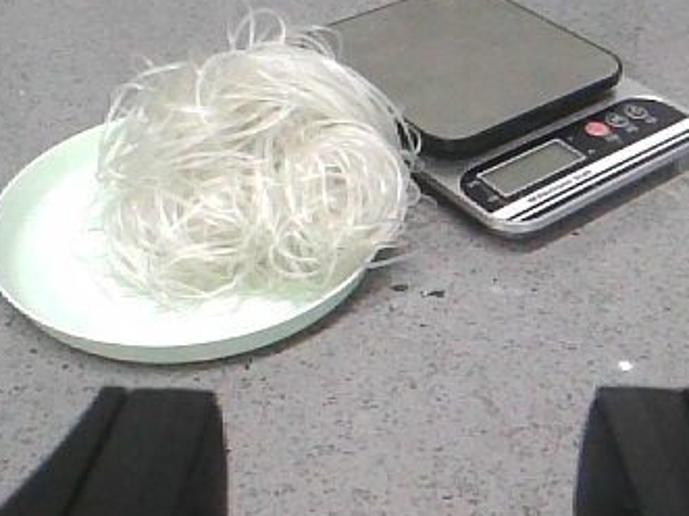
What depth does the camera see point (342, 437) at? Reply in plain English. It's roughly 0.392 metres from the lens.
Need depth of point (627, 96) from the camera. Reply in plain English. Somewhere near 0.538 metres.
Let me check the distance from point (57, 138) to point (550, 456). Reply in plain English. It's about 0.329 metres.
